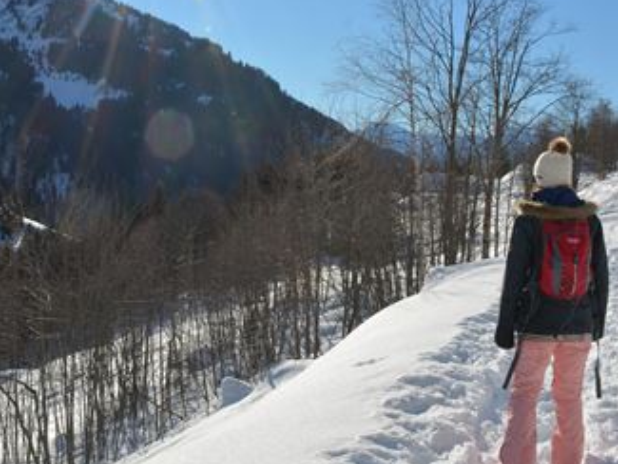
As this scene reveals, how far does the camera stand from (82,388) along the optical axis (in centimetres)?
1724

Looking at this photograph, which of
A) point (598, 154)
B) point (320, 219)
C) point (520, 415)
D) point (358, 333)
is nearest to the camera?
point (520, 415)

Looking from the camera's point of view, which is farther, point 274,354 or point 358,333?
point 274,354

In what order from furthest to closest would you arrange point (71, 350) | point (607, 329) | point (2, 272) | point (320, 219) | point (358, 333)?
point (320, 219) > point (71, 350) > point (2, 272) > point (358, 333) > point (607, 329)

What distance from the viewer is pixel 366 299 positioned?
21538mm

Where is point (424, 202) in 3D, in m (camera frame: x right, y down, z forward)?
(3.83, -1.02, 22.62)

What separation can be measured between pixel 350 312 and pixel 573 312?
57.3 ft

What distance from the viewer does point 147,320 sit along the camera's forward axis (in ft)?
63.8

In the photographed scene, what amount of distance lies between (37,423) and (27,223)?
504 centimetres

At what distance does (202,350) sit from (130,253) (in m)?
4.76

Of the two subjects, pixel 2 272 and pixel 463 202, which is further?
pixel 463 202

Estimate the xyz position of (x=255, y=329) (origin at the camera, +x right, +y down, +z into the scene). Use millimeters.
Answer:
(-1741, 3103, 21651)

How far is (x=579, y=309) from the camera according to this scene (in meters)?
4.45

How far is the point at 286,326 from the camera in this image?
21.1 m

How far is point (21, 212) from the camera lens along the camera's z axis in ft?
48.1

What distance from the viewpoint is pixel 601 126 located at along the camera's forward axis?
2345 inches

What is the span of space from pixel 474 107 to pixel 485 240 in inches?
175

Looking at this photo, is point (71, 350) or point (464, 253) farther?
point (464, 253)

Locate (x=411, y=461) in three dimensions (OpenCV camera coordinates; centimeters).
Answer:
(68, 154, 473)

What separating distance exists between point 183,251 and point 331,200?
17.7 feet

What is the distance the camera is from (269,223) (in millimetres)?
21770

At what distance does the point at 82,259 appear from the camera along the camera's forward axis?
56.5 ft

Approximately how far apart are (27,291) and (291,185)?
8909 mm
